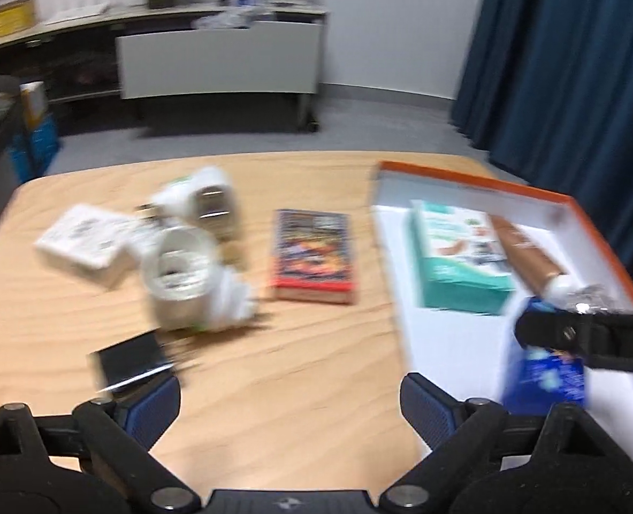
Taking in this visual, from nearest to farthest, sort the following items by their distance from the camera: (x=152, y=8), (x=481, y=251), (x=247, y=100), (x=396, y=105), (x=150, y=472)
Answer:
(x=150, y=472)
(x=481, y=251)
(x=152, y=8)
(x=247, y=100)
(x=396, y=105)

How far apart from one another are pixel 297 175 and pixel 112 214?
192mm

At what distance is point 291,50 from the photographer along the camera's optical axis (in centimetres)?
107.8

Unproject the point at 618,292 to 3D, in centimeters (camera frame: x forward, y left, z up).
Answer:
(29.1, -28.0, -2.6)

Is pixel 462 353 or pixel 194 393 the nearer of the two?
pixel 194 393

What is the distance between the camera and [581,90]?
38.25 inches

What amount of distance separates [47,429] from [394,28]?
177.1 cm

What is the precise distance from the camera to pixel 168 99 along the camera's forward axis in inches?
57.19

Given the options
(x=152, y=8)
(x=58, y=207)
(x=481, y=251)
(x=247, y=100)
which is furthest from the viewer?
(x=247, y=100)

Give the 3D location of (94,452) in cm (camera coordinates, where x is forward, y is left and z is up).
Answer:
(6.9, 4.7, -4.2)

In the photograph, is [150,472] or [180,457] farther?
[180,457]

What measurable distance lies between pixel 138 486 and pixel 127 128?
145.8 centimetres

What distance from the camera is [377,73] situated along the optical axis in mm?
1622

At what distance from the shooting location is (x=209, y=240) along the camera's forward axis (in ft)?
0.766

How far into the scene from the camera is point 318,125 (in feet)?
4.527

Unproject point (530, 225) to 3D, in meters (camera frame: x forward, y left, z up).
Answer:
(0.395, -0.236, 0.038)

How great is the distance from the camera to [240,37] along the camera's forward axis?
1017 mm

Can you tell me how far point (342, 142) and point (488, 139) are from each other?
2.096 ft

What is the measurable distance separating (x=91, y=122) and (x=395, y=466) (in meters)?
1.549

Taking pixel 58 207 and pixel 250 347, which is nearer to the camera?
pixel 250 347

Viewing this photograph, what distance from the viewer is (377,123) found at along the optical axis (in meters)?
1.537

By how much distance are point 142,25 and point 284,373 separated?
3.991 ft

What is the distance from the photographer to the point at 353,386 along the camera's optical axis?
9.21 inches
